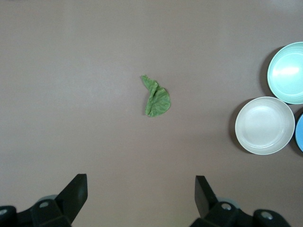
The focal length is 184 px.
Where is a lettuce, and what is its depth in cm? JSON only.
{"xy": [156, 96], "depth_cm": 62.4}
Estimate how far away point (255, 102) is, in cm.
61.3
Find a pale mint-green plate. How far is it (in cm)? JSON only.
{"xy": [288, 71], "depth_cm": 60.7}
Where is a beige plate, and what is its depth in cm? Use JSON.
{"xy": [265, 125], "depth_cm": 62.7}
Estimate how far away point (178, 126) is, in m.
0.643
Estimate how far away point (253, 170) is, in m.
0.652
